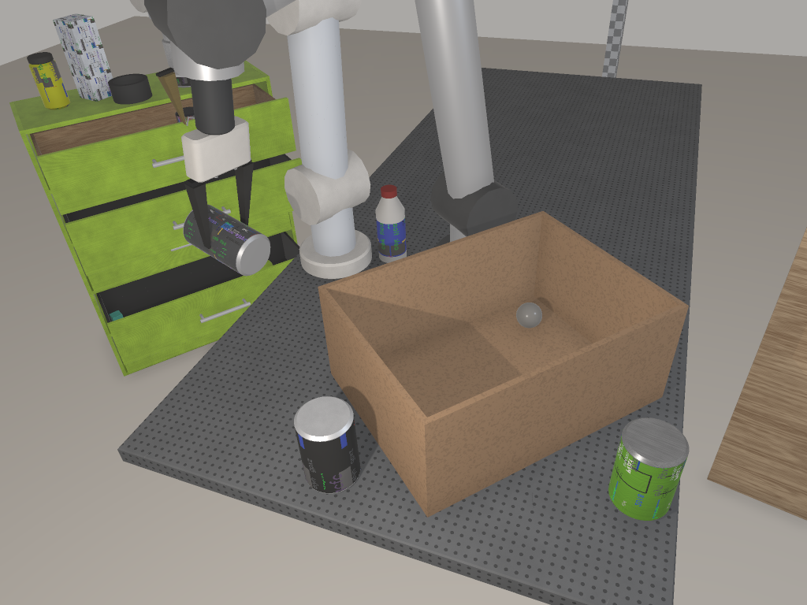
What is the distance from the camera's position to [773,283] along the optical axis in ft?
7.523

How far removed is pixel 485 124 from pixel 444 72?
0.392 feet

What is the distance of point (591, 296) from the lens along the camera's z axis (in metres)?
0.990

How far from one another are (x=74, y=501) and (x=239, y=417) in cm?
102.8

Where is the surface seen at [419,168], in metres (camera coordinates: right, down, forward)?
(0.040, -0.334, 1.575)

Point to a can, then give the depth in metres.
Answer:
[230, 242], 0.895 metres

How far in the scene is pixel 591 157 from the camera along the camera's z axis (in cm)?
158.4

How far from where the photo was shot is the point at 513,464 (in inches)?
32.43

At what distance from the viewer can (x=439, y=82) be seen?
96.4 cm

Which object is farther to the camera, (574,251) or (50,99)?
(50,99)

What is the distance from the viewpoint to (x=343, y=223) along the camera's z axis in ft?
3.851

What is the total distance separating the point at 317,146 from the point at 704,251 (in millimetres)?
1931

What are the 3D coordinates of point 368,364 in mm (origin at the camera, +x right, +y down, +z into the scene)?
(-44, 78, 801)

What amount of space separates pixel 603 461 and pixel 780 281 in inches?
72.79

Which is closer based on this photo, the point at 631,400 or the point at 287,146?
the point at 631,400

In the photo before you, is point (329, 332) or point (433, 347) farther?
point (433, 347)

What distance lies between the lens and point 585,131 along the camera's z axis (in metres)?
1.713

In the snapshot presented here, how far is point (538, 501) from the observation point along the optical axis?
801mm
